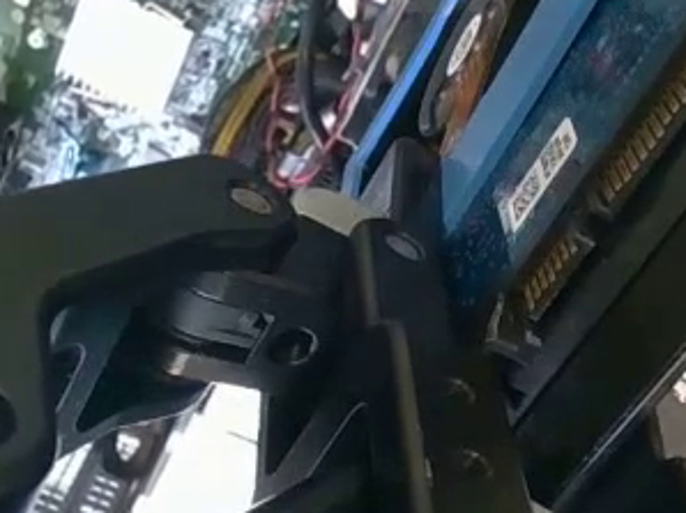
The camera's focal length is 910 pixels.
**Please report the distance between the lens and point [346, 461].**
~9.0 centimeters.

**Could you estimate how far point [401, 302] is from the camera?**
~10.0 centimeters.

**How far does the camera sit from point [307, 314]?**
~10.6 centimeters.

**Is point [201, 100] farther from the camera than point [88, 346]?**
Yes.

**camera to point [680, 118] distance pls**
~9.4 centimeters.

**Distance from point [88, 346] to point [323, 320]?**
~2.6 centimeters.

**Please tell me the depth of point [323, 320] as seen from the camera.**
~10.7 centimeters.

